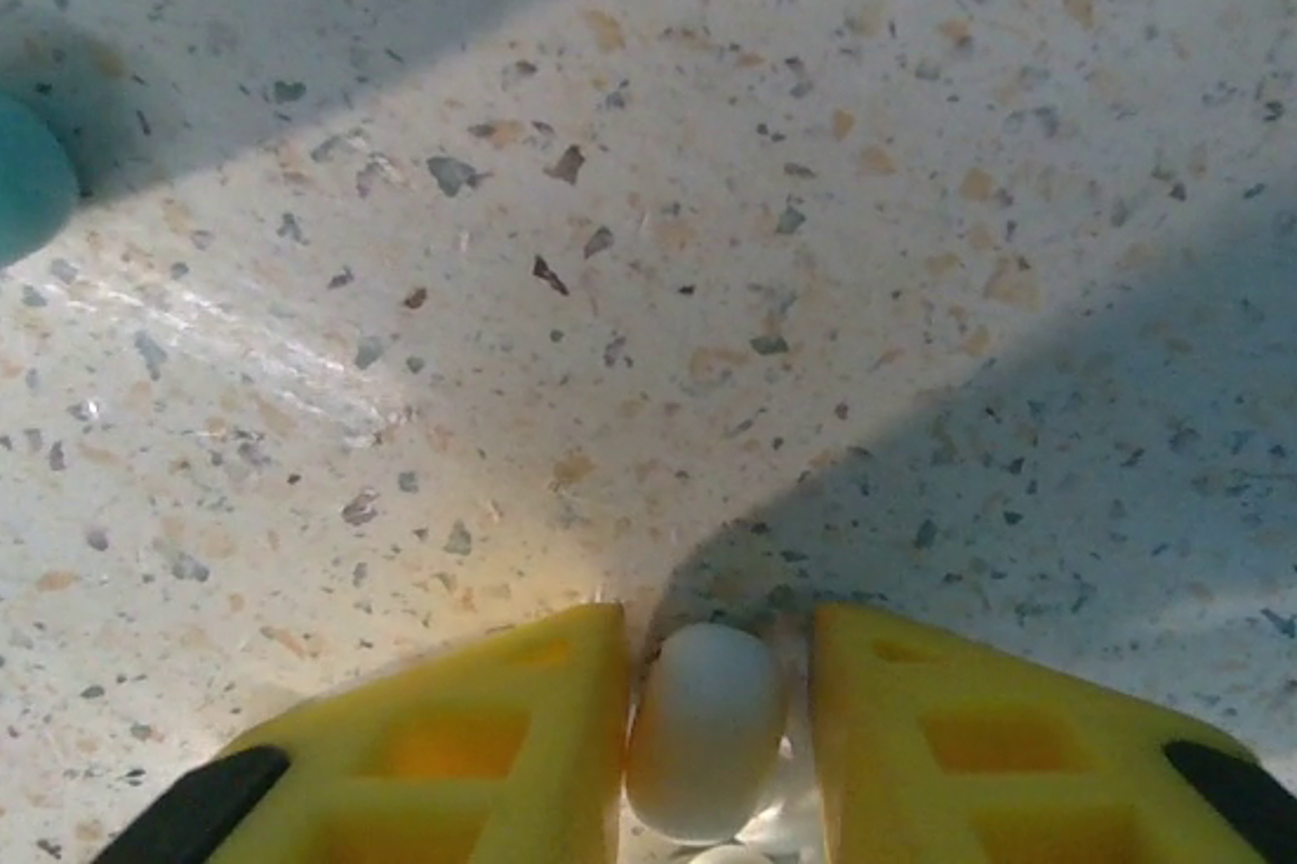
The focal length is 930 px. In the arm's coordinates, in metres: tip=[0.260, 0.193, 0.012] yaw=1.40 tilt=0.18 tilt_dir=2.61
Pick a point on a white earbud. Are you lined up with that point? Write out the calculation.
White earbud: at (704, 723)
Going straight down, the gripper lands at: (718, 650)
Error right in the picture ≈ -0.002 m
Error up in the picture ≈ 0.000 m
Picture right, in the arm's axes = (cos(yaw), sin(yaw)) = (cos(1.40), sin(1.40)) = (0.170, 0.985)
Picture up, in the arm's axes = (-sin(yaw), cos(yaw)) = (-0.985, 0.170)
Move = error right × picture right + error up × picture up = -0.002 × (0.170, 0.985) + 0.000 × (-0.985, 0.170) = (0.000, -0.002) m
Target = tip + move = (0.260, 0.193) + (0.000, -0.002) = (0.260, 0.191) m
Distance to move = √(0.000² + (-0.002)²) = 0.002 m
Lined up (within 0.02 m)? 0.002 < 0.02, so yes
